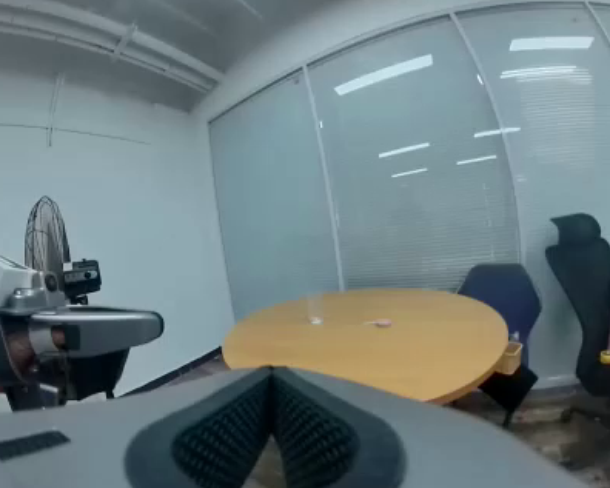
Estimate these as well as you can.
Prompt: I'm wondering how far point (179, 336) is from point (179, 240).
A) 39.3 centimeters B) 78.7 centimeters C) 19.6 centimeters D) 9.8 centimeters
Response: B)

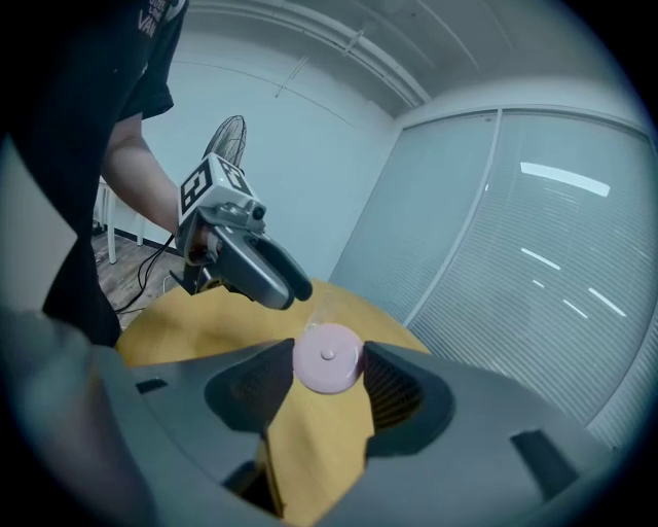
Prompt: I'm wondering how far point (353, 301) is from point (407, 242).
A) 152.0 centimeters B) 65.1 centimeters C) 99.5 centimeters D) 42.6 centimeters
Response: B)

